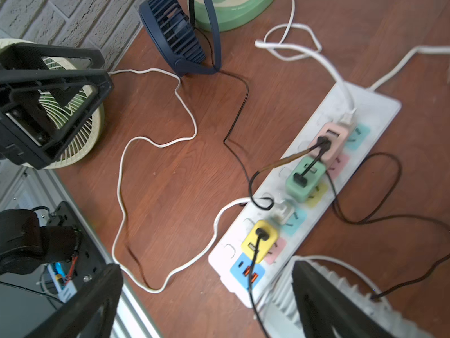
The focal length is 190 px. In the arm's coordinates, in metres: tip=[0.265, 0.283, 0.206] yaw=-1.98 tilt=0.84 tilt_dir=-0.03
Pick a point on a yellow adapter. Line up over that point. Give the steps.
Yellow adapter: at (248, 245)
Spot straight below the gripper: (256, 251)
Gap right in the image ≈ -0.010 m
Gap up in the image ≈ 0.005 m
Image right, in the arm's axes = (cos(yaw), sin(yaw)) = (cos(-1.98), sin(-1.98)) = (-0.398, -0.917)
Image up, in the arm's axes = (-sin(yaw), cos(yaw)) = (0.917, -0.398)
Move = gap right × image right + gap up × image up = -0.010 × (-0.398, -0.917) + 0.005 × (0.917, -0.398) = (0.009, 0.007) m
Target = tip + move = (0.265, 0.283) + (0.009, 0.007) = (0.274, 0.290) m
Length of the move = √(0.009² + 0.007²) = 0.011 m
Already lined up (within 0.02 m)? 0.011 < 0.02, so yes
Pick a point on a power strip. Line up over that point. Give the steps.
Power strip: at (377, 110)
Spot straight below the gripper: (256, 251)
Gap right in the image ≈ 0.155 m
Gap up in the image ≈ 0.156 m
Image right, in the arm's axes = (cos(yaw), sin(yaw)) = (cos(-1.98), sin(-1.98)) = (-0.398, -0.917)
Image up, in the arm's axes = (-sin(yaw), cos(yaw)) = (0.917, -0.398)
Move = gap right × image right + gap up × image up = 0.155 × (-0.398, -0.917) + 0.156 × (0.917, -0.398) = (0.081, -0.204) m
Target = tip + move = (0.265, 0.283) + (0.081, -0.204) = (0.346, 0.079) m
Length of the move = √(0.081² + (-0.204)²) = 0.219 m
Already lined up (within 0.02 m)? 0.219 ≥ 0.02, so no
